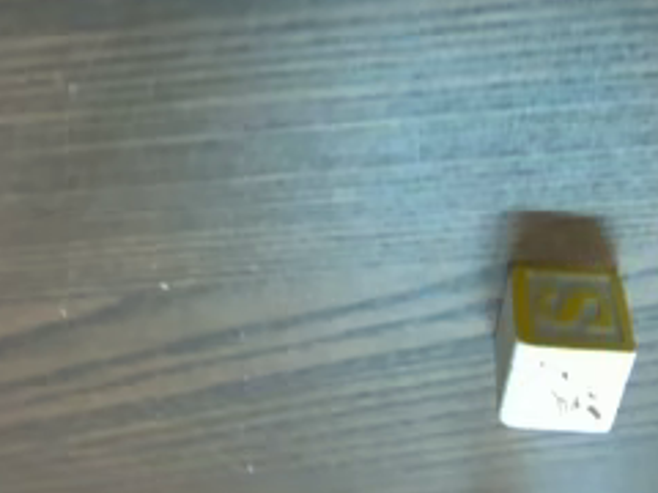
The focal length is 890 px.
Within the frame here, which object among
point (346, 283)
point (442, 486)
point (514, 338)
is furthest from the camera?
point (442, 486)

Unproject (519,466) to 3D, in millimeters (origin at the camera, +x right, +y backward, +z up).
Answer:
(62, -291, -71)

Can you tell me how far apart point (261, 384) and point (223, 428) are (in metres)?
0.03

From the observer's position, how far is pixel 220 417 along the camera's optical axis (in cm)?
28.7

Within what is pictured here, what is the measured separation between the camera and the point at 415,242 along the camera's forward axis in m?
0.23

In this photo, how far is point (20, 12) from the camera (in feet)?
0.65

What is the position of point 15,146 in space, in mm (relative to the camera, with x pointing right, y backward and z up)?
(-76, -224, 25)

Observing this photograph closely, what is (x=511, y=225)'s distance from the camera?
226 millimetres

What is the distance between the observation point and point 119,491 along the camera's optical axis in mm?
318

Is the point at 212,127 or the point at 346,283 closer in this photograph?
the point at 212,127

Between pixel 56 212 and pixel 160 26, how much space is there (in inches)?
2.54

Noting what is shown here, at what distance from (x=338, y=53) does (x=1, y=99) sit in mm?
82

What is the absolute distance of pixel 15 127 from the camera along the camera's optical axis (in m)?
0.22

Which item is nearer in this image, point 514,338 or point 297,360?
point 514,338

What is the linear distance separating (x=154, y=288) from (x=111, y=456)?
0.08 m

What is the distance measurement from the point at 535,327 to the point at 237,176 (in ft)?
0.27

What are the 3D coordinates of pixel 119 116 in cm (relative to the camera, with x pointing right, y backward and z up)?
(-4.9, -21.5, 3.1)

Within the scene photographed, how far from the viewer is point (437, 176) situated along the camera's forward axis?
0.22 meters

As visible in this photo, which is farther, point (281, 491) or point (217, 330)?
point (281, 491)

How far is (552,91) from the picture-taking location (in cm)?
19.9

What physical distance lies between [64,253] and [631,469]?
18.8 cm

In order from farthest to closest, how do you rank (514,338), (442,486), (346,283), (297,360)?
1. (442,486)
2. (297,360)
3. (346,283)
4. (514,338)

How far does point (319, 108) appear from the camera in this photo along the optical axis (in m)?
0.21
